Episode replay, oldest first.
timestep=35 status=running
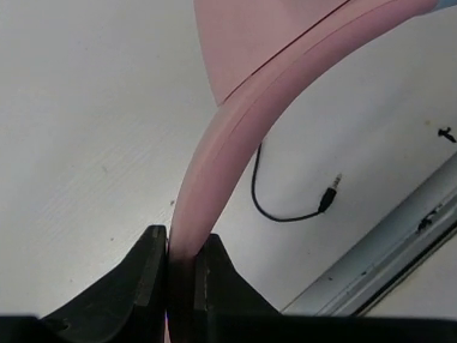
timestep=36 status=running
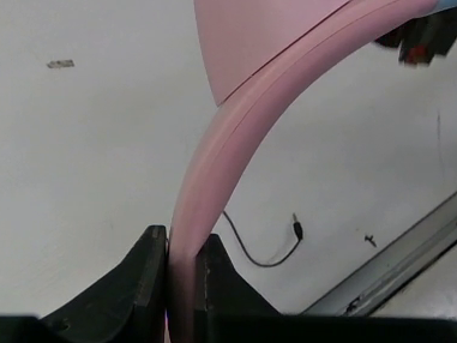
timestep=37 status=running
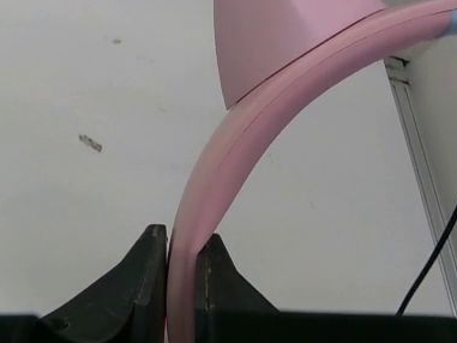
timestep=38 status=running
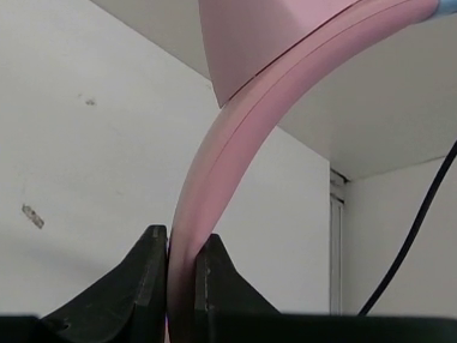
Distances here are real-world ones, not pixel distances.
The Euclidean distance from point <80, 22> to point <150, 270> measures 58 centimetres.
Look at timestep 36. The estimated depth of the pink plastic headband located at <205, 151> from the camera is 12 centimetres.
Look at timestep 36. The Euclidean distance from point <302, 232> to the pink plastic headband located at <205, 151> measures 40 centimetres.
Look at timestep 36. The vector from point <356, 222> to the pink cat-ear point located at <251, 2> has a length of 43 centimetres.
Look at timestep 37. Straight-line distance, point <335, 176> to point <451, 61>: 38 centimetres.
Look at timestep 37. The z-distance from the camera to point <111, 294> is 9 centimetres.
